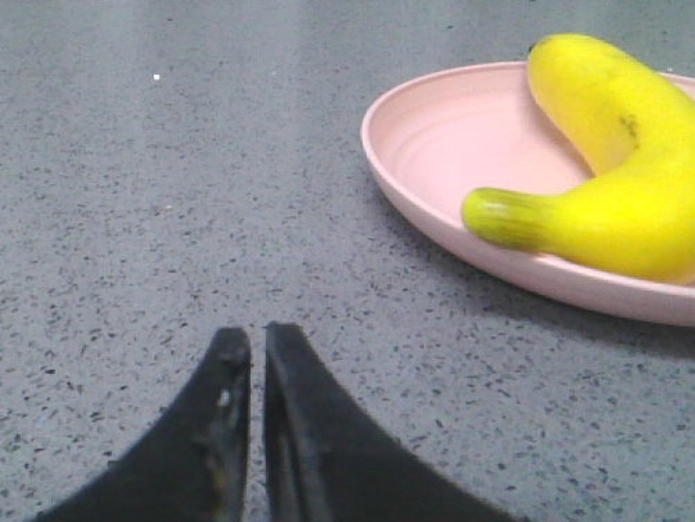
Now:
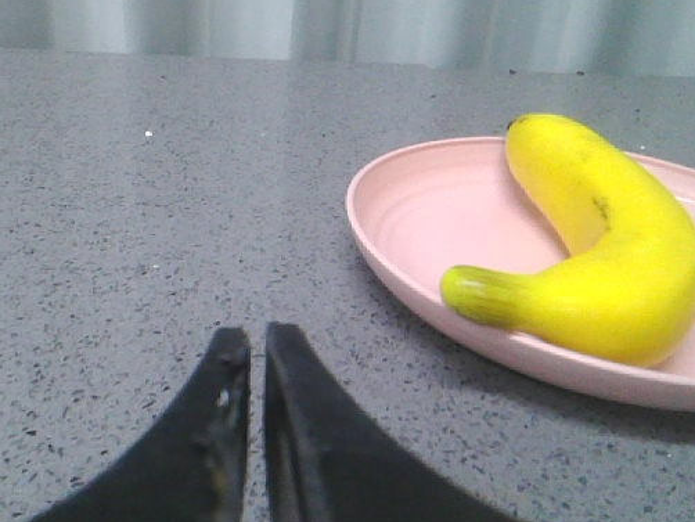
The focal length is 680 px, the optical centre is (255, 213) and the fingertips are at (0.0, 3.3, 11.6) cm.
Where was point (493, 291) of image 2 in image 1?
[516, 212]
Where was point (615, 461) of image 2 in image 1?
[646, 381]
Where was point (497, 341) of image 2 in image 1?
[521, 265]
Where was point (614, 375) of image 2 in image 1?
[645, 294]
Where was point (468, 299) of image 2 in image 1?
[491, 222]
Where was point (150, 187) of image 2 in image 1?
[160, 129]
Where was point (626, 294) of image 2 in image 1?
[658, 210]
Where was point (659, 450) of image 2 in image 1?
[692, 369]
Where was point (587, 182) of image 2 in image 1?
[613, 101]
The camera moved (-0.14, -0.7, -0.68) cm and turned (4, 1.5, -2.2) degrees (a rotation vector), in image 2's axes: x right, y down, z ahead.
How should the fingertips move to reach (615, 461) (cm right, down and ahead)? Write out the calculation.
Match in image 1: (646, 381)
Lens distortion: small, but the shift is too small to rely on once the turn is undone
Depth ≈ 20.4 cm
Right of the camera ≈ 10.6 cm
Down from the camera ≈ 7.3 cm
Offset = (right, down, depth) − fingertips = (10.6, 7.3, 20.4) − (0.0, 3.3, 11.6) = (10.6, 4.0, 8.8) cm
Between the fingers? no
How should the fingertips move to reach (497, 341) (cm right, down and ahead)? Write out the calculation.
Match in image 1: (521, 265)
Lens distortion: small
Without the rotation = (521, 265) rotated by (-4, -1.5, 2.2) degrees = (500, 322)
Parallax in y = 322 − 341 = -19 px
Pixels from centre = 322 − 213 = 109 px
Depth = (focal length × move down − pixels from centre × move ahead) / parallax = (680 × (-0.7) − 109 × (-0.68)) / (-19) = (-476 − (-74.12)) / (-19) = -401.88 / (-19) = 21.2 cm
Right of the camera = (x − centre x) × depth / focal length = (497 − 255) × 21.2 / 680 = 7.5 cm
Down from the camera = (y − centre y) × depth / focal length = (341 − 213) × 21.2 / 680 = 4.0 cm
Offset = (right, down, depth) − fingertips = (7.5, 4.0, 21.2) − (0.0, 3.3, 11.6) = (7.5, 0.7, 9.6) cm
Between the fingers? no
